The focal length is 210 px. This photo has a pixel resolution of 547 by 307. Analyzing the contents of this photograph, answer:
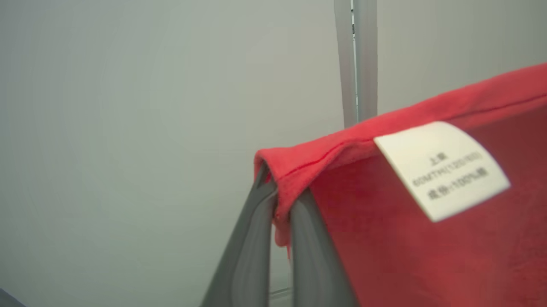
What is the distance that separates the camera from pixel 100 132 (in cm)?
35.5

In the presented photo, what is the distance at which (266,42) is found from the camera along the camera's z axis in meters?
0.327

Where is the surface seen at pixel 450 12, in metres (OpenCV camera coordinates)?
(0.318, -0.241, 0.352)

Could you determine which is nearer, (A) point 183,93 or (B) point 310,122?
(A) point 183,93

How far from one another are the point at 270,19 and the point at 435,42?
300 mm

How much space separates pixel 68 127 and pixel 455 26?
27.68 inches

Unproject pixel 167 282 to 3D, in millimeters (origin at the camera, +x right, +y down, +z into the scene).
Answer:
(-276, 358, 529)

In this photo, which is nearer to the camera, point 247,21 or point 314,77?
point 247,21

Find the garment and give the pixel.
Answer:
[419, 238]

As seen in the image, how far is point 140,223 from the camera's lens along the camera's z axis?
45.3 centimetres

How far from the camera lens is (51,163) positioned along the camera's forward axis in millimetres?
365

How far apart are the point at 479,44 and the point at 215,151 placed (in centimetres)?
53.9

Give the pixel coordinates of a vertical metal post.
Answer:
[367, 65]

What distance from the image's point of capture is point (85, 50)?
29.6 cm

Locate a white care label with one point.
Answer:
(440, 168)

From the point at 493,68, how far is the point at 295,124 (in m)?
0.411

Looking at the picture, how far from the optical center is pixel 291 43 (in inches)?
13.25

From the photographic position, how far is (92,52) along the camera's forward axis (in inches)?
11.76

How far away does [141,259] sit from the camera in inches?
19.24
